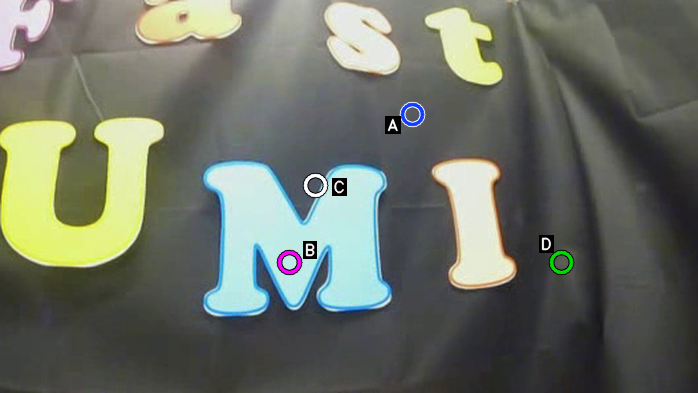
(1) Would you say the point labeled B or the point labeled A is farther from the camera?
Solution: The point labeled A is further away.
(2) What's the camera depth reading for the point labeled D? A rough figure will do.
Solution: That's 91 cm.
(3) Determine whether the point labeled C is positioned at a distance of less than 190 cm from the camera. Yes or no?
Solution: Yes.
